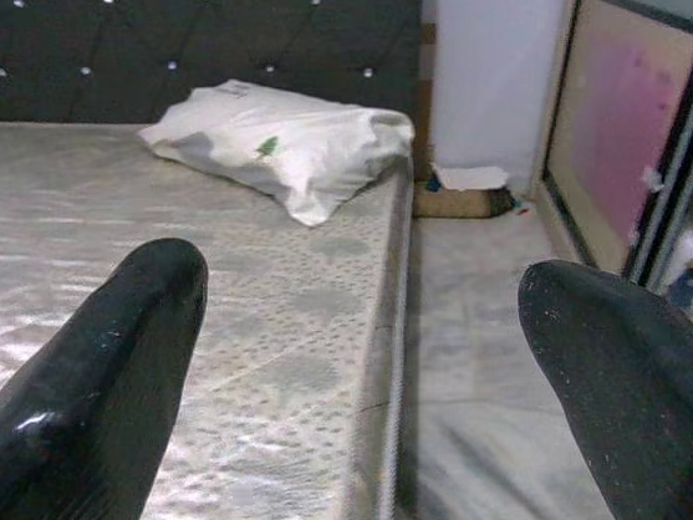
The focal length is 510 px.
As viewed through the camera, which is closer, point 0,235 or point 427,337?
point 0,235

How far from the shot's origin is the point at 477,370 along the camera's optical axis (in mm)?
1139

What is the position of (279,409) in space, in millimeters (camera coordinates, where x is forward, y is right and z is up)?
(588, -78, -173)

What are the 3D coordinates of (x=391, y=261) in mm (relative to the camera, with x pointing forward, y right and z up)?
(870, 76, -3)

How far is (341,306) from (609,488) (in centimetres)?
66.8

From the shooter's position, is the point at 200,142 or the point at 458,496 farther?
the point at 200,142

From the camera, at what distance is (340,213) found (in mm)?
971

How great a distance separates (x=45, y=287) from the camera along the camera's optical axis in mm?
773

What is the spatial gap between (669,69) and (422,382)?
0.78m

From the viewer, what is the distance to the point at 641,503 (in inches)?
2.82

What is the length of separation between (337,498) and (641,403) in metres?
0.48

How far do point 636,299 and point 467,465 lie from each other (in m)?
0.97

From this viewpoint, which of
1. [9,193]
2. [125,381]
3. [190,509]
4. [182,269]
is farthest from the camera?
[9,193]

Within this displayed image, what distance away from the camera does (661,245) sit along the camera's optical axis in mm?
1018

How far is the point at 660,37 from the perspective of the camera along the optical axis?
3.270 ft

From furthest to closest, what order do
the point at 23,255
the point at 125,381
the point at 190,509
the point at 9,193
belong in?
the point at 9,193 > the point at 23,255 > the point at 190,509 > the point at 125,381

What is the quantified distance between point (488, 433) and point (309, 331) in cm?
51.0

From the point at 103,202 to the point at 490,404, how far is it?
894 mm

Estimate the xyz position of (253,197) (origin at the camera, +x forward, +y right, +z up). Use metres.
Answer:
(1.027, -0.190, 0.128)

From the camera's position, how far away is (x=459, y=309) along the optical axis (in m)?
1.30

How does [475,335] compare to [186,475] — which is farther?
[475,335]

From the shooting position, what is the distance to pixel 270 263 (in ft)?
2.74

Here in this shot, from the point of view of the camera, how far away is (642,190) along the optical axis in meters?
1.03
